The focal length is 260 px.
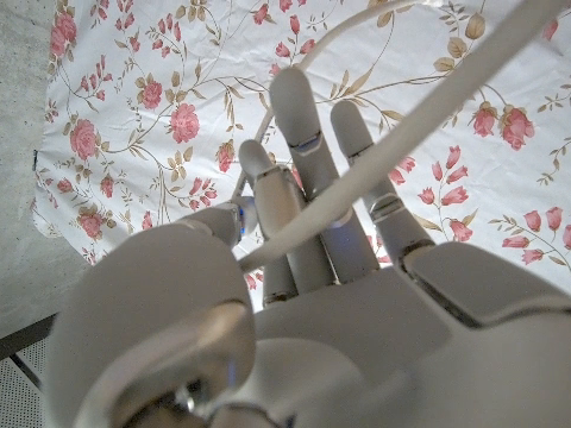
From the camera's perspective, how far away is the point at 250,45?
39.8 cm

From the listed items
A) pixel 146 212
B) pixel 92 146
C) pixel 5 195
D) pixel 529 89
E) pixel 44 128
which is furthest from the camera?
pixel 5 195

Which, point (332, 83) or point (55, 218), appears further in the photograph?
point (55, 218)

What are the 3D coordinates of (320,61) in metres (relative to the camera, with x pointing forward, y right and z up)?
(0.360, 0.048, 0.188)

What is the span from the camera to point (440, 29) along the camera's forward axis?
1.001 ft

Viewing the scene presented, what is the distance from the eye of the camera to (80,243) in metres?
0.598

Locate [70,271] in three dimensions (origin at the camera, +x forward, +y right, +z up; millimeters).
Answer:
(1070, -861, -214)

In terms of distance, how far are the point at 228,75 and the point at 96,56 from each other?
0.308 metres

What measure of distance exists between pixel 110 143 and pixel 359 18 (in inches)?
19.30

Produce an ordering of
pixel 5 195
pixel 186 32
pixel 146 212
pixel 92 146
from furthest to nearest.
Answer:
pixel 5 195 → pixel 92 146 → pixel 146 212 → pixel 186 32

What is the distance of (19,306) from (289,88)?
1.331 metres

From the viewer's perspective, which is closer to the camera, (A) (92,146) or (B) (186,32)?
(B) (186,32)

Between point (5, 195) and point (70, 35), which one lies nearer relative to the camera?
point (70, 35)

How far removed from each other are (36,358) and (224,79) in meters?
1.216

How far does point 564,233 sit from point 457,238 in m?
0.098

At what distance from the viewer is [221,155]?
0.432 meters

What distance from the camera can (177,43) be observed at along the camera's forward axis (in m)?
0.448

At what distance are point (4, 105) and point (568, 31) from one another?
1.030m

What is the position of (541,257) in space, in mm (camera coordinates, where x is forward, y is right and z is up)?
(287, 281, -44)

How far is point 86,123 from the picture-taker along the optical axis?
1.819ft

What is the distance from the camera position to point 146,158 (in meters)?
0.498

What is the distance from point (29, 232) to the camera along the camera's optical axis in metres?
0.854

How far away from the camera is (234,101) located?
0.415 meters
